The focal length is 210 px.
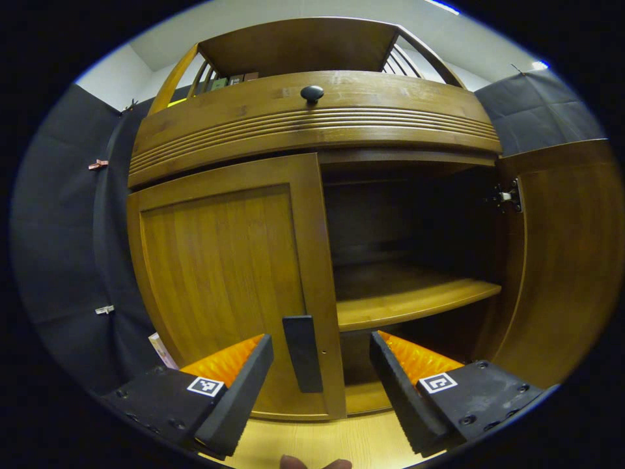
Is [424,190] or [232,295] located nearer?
[232,295]

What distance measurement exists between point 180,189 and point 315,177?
0.17m

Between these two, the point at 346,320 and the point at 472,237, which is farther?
the point at 472,237

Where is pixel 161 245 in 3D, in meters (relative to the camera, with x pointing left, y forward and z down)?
(0.206, 0.229, 0.016)

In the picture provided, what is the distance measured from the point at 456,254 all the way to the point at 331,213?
337 mm

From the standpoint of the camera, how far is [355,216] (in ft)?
1.82

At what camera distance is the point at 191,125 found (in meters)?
0.21

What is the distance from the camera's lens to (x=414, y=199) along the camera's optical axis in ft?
1.76

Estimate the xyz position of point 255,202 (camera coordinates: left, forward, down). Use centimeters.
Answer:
(6.4, 22.4, -4.1)

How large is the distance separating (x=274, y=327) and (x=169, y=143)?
1.039 feet

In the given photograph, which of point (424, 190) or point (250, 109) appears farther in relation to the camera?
point (424, 190)

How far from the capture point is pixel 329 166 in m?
0.26

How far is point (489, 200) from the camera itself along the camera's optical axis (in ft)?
0.78

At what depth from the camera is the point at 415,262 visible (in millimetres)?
475

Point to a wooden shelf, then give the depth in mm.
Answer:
(417, 303), 260 mm

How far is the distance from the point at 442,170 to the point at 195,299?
0.44m

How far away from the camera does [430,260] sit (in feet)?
1.53

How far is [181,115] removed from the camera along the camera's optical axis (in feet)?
0.70

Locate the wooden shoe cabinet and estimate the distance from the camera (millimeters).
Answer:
[312, 124], 211 millimeters

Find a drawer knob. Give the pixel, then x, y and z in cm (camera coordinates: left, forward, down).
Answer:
(312, 94), at (0.2, 19.3, -18.7)
